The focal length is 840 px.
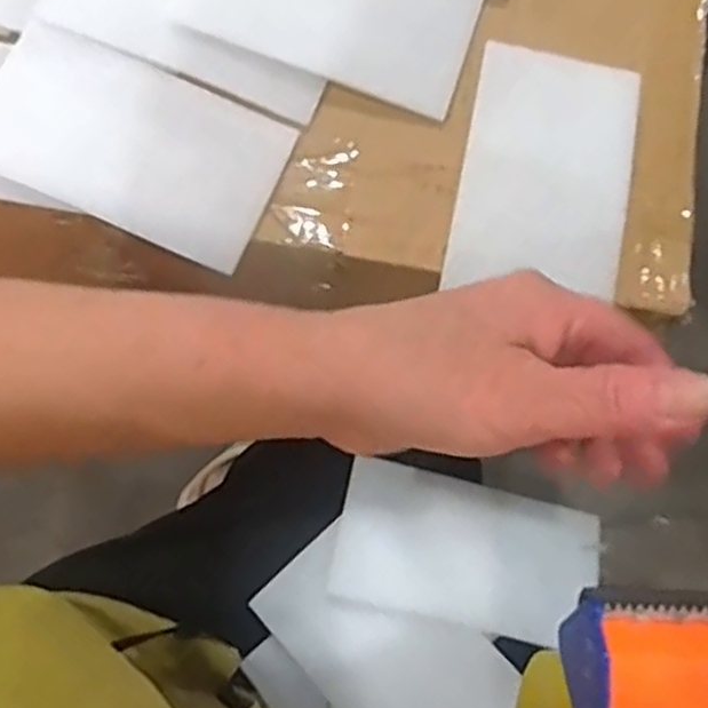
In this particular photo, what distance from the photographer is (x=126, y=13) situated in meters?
0.398

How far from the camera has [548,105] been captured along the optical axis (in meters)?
0.412

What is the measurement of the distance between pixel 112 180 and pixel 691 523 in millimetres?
833

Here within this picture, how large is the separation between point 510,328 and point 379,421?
4.7 centimetres

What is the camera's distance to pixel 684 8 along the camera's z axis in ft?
1.418

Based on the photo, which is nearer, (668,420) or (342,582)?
(668,420)

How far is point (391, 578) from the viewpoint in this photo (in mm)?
461

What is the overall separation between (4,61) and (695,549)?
2.926 feet

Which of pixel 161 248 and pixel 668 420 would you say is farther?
pixel 161 248

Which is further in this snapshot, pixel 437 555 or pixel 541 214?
pixel 437 555

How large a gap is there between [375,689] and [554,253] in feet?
0.788

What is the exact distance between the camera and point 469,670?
442mm

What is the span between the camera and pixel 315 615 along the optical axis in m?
0.458

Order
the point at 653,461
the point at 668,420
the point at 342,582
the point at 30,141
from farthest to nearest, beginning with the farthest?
1. the point at 342,582
2. the point at 30,141
3. the point at 653,461
4. the point at 668,420

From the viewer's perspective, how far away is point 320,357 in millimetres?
244

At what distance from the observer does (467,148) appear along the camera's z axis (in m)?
0.406

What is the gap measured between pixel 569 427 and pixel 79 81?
29.3 centimetres

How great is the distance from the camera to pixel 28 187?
1.269 feet

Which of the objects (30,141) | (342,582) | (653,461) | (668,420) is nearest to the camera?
(668,420)

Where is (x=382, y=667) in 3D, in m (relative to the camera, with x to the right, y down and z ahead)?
(0.014, 0.161, 0.450)

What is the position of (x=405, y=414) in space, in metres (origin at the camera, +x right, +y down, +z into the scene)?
(0.015, 0.017, 0.246)

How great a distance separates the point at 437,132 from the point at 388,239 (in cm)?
6.4

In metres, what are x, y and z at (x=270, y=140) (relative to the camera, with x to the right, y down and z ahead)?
(-0.041, -0.105, 0.404)
